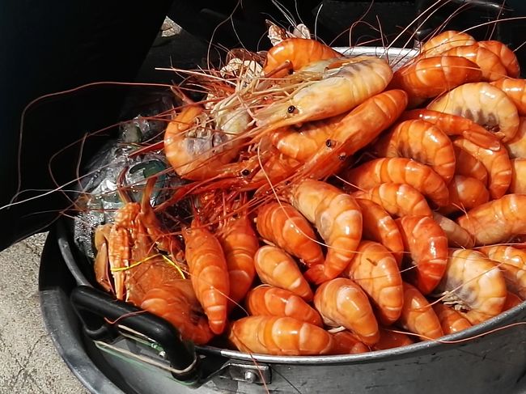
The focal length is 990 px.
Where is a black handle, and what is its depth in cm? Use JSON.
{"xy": [138, 323], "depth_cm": 78.2}
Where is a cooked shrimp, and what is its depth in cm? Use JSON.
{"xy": [329, 94], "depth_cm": 93.0}
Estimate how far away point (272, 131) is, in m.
0.956
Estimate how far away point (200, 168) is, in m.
0.975
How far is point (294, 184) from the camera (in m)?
0.941
